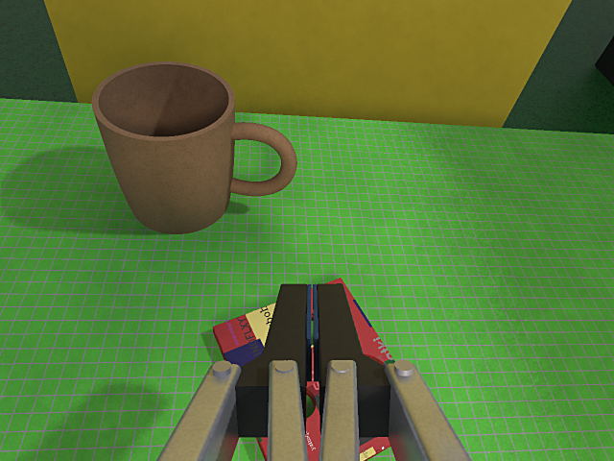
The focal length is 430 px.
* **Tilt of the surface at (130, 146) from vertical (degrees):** 0
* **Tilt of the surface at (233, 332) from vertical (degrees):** 90
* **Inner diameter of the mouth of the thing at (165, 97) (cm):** 6.9
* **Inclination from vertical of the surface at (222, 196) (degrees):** 6
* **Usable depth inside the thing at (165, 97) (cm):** 7.3
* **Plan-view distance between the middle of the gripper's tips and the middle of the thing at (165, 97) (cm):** 15.1
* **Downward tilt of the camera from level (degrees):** 50
